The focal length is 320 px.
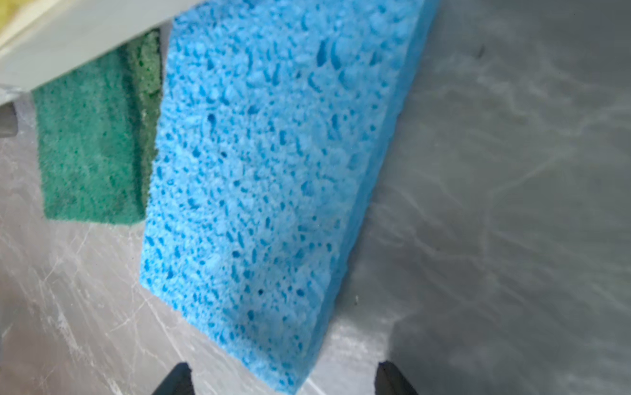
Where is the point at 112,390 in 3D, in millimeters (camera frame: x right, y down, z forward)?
(-119, 106, 177)

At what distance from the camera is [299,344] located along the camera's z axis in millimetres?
97

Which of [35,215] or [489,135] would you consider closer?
[489,135]

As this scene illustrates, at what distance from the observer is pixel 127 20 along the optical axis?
5.7 centimetres

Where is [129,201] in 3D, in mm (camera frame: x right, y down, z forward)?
(-72, 1, 117)

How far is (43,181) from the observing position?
0.458 ft

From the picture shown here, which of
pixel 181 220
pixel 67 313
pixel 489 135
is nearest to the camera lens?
pixel 489 135

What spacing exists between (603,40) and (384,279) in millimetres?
73

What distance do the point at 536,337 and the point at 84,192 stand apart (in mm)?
164

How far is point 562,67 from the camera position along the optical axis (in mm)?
78

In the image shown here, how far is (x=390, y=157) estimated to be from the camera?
0.312ft

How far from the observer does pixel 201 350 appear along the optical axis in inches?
5.50

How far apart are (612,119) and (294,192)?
0.073m

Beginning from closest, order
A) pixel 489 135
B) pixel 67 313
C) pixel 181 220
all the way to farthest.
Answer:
pixel 489 135 < pixel 181 220 < pixel 67 313

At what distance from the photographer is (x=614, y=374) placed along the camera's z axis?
0.082 m

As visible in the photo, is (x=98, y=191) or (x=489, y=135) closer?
(x=489, y=135)

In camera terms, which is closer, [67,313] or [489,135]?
[489,135]

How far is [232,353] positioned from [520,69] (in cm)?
11.4

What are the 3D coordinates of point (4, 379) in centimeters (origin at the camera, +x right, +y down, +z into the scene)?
(-27.0, 14.8, 25.2)

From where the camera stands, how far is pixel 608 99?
0.247ft

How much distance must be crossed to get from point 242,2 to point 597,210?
3.96 inches

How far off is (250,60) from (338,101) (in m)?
0.030

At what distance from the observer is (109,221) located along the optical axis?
124 mm
